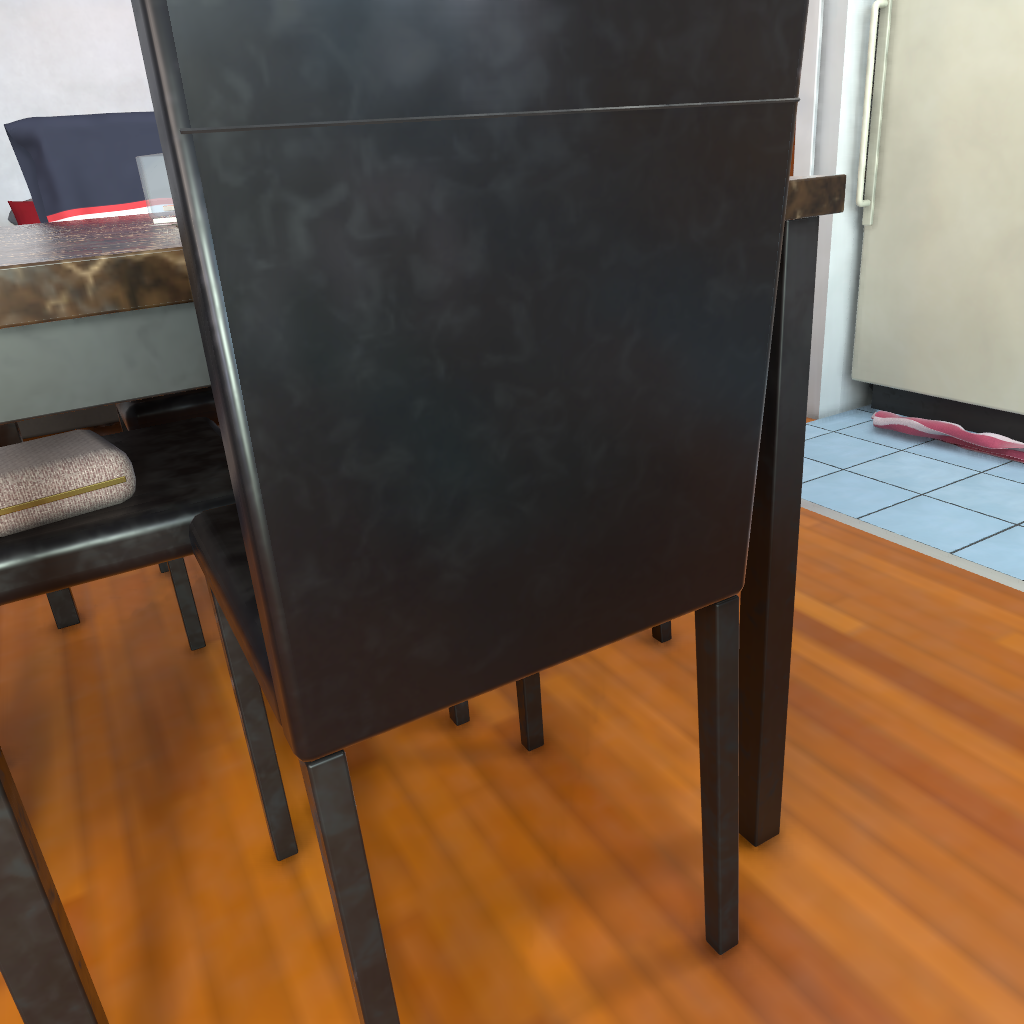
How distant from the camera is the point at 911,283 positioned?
7.376 feet

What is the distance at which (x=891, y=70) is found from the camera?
2.145m

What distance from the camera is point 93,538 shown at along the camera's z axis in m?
0.861

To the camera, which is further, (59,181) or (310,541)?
(59,181)

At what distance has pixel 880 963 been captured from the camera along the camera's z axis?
850 millimetres

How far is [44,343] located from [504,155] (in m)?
0.288

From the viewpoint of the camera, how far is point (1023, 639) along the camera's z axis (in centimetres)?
136.5

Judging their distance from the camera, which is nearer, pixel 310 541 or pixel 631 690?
pixel 310 541

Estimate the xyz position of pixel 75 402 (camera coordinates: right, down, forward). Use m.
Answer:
(-0.263, -0.066, 0.495)

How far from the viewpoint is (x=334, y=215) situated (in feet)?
1.409

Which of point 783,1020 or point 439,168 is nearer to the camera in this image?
point 439,168

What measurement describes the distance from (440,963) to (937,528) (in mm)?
1399

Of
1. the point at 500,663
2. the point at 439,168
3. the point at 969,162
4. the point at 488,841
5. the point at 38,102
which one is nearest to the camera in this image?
the point at 439,168

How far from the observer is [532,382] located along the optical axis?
0.532 m

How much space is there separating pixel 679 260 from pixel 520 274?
124 millimetres

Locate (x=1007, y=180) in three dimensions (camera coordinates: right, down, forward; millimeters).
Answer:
(1187, -794, 1964)

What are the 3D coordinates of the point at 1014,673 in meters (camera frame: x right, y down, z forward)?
(0.786, 0.253, 1.282)

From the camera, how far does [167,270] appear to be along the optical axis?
0.480 metres

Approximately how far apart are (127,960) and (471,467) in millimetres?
776

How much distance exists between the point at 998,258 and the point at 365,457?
2093 millimetres

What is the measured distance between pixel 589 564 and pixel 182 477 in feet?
1.935

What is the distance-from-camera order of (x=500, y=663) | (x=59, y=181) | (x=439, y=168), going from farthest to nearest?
1. (x=59, y=181)
2. (x=500, y=663)
3. (x=439, y=168)

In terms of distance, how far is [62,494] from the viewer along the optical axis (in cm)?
85.8
